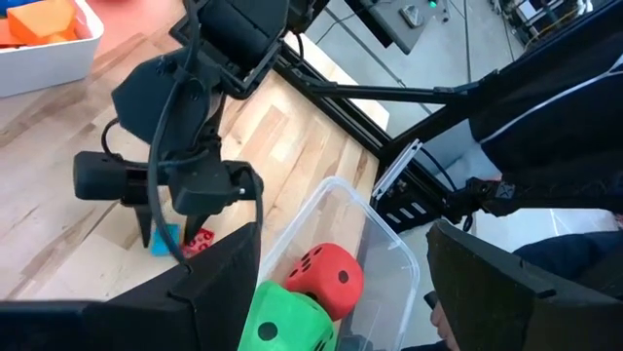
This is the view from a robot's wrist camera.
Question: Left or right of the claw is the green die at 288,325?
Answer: left

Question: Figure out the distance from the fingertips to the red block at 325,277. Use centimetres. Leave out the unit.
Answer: 31

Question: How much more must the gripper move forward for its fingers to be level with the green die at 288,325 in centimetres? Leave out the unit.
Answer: 13

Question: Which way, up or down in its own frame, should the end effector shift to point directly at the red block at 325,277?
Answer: down

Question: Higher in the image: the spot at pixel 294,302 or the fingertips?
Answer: the fingertips

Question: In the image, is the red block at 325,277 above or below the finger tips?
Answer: below

